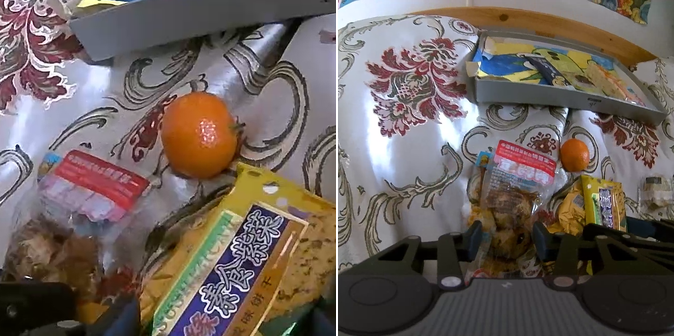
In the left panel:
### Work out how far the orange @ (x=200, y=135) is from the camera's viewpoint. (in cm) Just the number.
17.7

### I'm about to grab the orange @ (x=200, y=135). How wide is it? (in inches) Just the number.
1.3

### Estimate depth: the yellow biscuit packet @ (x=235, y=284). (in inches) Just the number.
5.8

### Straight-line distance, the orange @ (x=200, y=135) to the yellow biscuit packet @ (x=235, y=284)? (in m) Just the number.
0.064

